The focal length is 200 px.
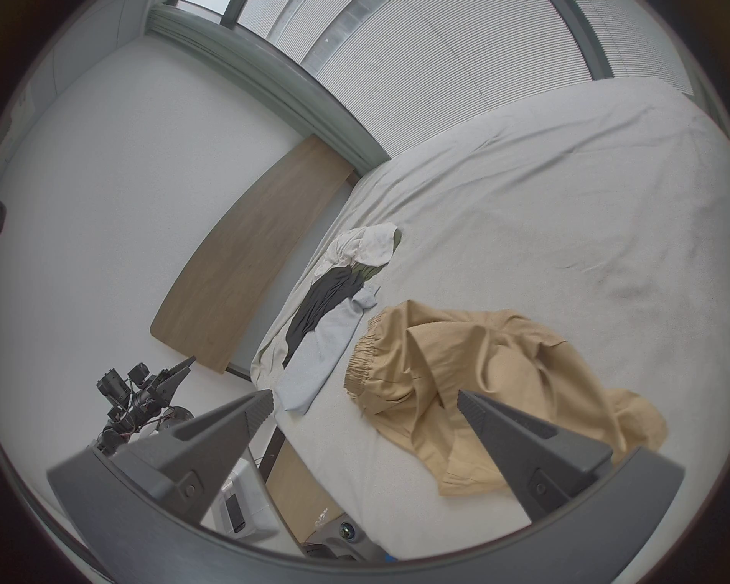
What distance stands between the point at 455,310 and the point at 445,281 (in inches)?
3.28

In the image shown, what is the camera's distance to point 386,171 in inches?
39.83

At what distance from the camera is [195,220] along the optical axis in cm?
74.7

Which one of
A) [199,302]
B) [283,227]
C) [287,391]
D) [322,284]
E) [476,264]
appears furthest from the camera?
[283,227]

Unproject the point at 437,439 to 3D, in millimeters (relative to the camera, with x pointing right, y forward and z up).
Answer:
(90, 205, -183)

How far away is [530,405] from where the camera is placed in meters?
0.118

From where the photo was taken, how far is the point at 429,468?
18.8cm

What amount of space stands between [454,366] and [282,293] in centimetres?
98.4

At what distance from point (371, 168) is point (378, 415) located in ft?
4.665

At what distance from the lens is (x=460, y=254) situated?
0.357m

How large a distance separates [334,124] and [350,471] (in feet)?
4.999

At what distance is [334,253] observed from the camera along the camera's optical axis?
660 millimetres

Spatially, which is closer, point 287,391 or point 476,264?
point 476,264

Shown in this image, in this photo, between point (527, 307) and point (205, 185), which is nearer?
point (527, 307)

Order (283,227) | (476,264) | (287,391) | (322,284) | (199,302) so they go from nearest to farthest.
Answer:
(476,264)
(287,391)
(322,284)
(199,302)
(283,227)

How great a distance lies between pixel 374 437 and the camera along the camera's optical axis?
10.74 inches

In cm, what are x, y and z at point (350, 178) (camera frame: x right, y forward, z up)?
(-10.6, 133.0, 82.5)

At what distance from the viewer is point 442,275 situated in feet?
1.198

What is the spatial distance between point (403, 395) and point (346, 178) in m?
1.459

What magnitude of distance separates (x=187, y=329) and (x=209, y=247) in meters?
0.382

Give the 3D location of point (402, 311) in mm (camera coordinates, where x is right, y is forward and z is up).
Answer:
(50, 265, -26)

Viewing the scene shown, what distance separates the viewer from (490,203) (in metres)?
0.360

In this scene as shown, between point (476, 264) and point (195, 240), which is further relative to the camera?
point (195, 240)
